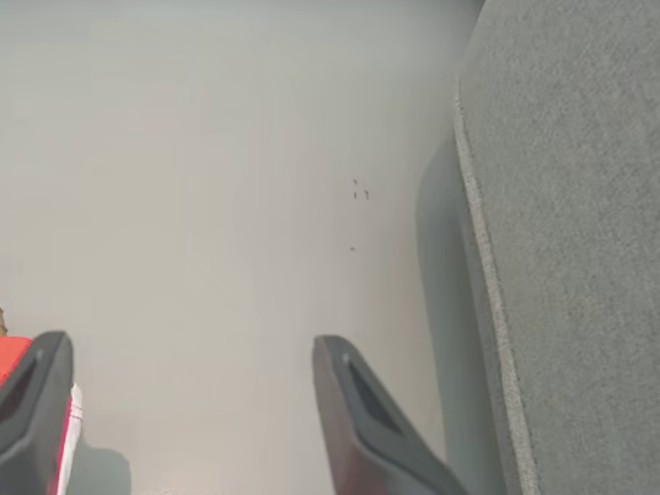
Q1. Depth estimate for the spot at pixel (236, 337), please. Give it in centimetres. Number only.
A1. 40.4

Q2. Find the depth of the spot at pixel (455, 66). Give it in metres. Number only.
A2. 0.574

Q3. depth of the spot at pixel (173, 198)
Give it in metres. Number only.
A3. 0.459

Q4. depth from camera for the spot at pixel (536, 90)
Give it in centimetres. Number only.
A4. 28.6

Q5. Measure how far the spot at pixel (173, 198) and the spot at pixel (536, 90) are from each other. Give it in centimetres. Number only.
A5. 26.6

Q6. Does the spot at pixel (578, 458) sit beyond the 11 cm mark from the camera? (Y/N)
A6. Y

